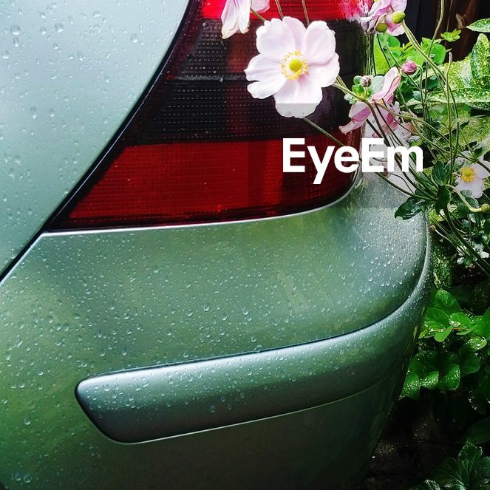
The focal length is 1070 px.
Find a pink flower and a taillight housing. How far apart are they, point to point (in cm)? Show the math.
Pink flower: pixel (293, 66), depth ≈ 90.0 cm
Taillight housing: pixel (219, 114), depth ≈ 90.7 cm
Difference across the image ≈ 7.4 cm
Depth difference = 90.7 - 90.0 = 0.7 cm
Straight-line distance = √(difference across the image² + depth difference²) = √(7.4² + 0.7²) = 7.4 cm
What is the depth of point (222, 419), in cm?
90.8
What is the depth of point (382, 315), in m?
1.00
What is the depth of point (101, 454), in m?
0.88
